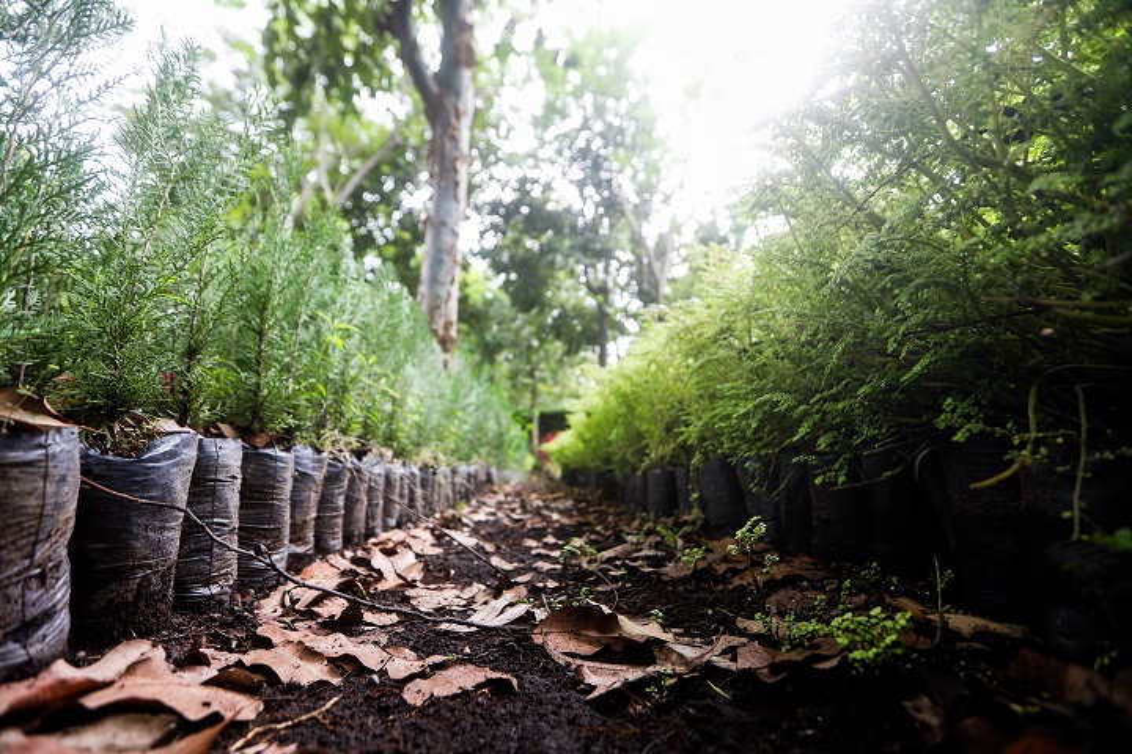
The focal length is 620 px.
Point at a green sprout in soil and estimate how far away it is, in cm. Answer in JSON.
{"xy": [871, 636], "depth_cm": 46.4}
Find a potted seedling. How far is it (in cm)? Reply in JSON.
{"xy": [139, 347], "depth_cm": 57.0}
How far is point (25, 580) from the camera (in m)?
0.428
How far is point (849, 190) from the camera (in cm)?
61.9
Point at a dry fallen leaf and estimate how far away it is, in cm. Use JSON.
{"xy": [172, 693], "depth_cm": 43.4}
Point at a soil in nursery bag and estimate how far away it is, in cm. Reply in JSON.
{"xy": [129, 534], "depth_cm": 52.8}
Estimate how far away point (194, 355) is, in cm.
67.2
